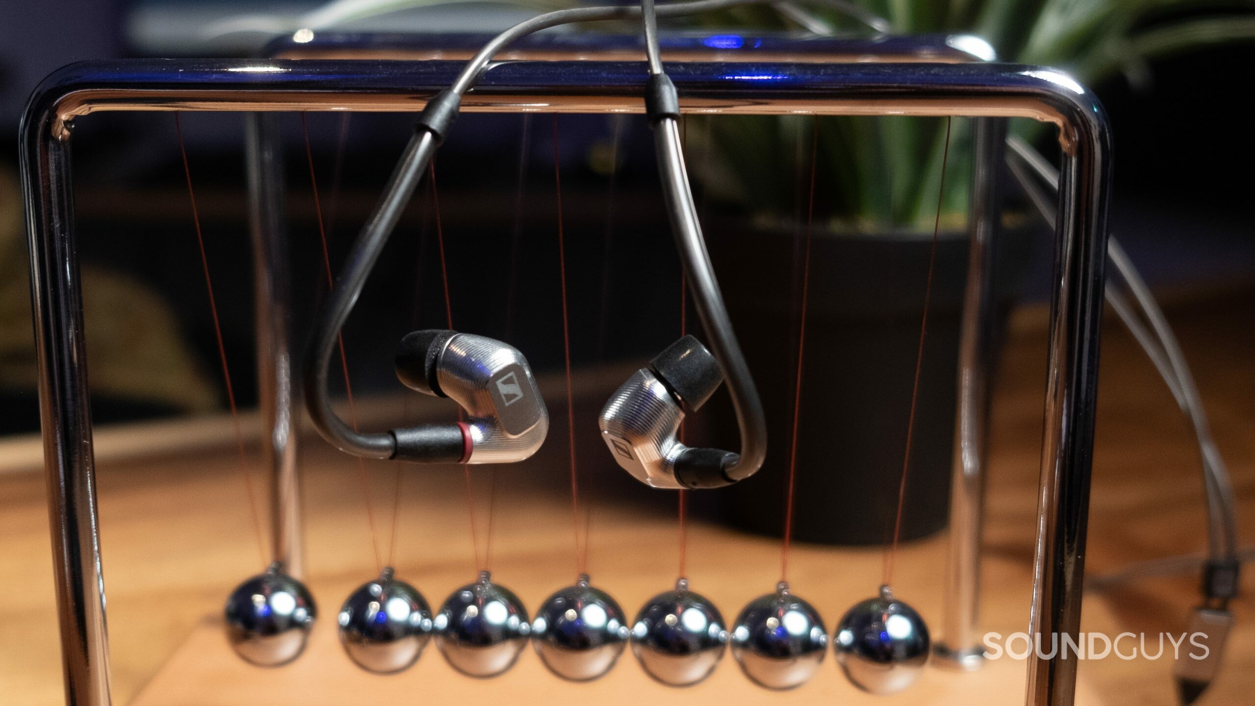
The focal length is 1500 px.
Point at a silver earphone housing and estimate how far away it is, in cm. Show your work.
Location: (493, 397)
Edges: (460, 333), (525, 457)
Size in pixels = √((525 − 460)² + (457 − 333)²) = 140 px
Real size ≈ 2.0 cm
Depth = focal length × real size / size in pixels = 1500 × 2.0 / 140 = 21.4 cm
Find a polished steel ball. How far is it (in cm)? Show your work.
Location: (482, 628)
Edges: (471, 676), (491, 575)
Size in pixels = √((491 − 471)² + (676 − 575)²) = 103 px
Real size ≈ 1.8 cm
Depth = focal length × real size / size in pixels = 1500 × 1.8 / 103 = 26.2 cm
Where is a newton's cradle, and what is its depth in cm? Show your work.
Location: (594, 93)
Edges: (37, 244), (1098, 274)
Size in pixels = √((1098 − 37)² + (274 − 244)²) = 1061 px
Real size ≈ 16.1 cm
Depth = focal length × real size / size in pixels = 1500 × 16.1 / 1061 = 22.8 cm
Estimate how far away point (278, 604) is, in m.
0.270
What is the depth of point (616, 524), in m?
0.373
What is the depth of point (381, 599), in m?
0.263
